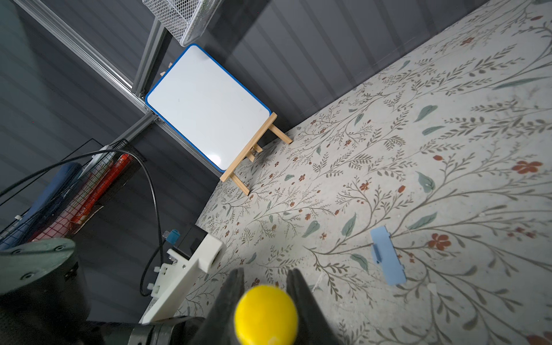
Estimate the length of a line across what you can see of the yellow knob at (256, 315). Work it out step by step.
Physical span ≈ 1.9 cm
Edges: (234, 315), (297, 315)
Span in the image = 297 - 234 = 63 px
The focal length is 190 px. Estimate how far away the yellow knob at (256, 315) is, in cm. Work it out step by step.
Distance from the camera = focal length × physical span / span in the image = 190 × 1.9 / 63 = 5.7 cm
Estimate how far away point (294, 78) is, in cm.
55.9
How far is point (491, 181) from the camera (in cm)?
18.4
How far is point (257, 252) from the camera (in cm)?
37.2
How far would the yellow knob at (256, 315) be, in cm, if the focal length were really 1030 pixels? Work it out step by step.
Distance from the camera = focal length × physical span / span in the image = 1030 × 1.9 / 63 = 31.1 cm
